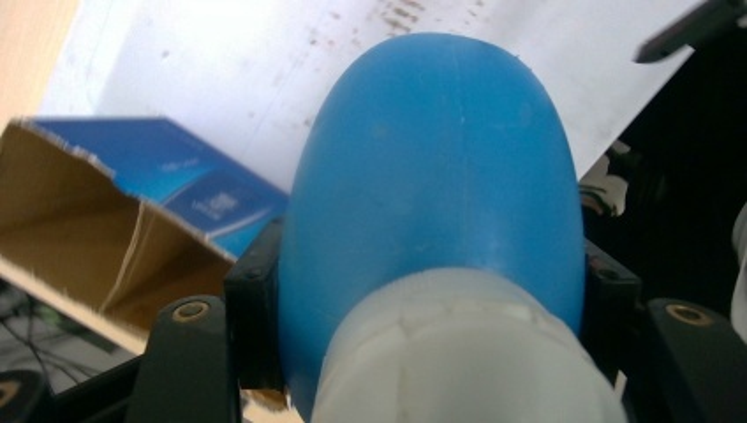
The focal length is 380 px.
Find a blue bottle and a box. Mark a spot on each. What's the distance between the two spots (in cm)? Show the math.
Blue bottle: at (434, 189), depth ≈ 7.3 cm
Box: at (191, 205), depth ≈ 27.6 cm
Difference in the image plane ≈ 14.4 cm
Depth difference = 27.6 − 7.3 = 20.3 cm
Straight-line distance = √(difference in the image plane² + depth difference²) = √(14.4² + 20.3²) = 24.9 cm
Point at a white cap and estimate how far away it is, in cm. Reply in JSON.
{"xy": [451, 351], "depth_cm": 5.2}
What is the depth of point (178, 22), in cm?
37.0
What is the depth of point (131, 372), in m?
0.069
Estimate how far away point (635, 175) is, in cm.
61.5
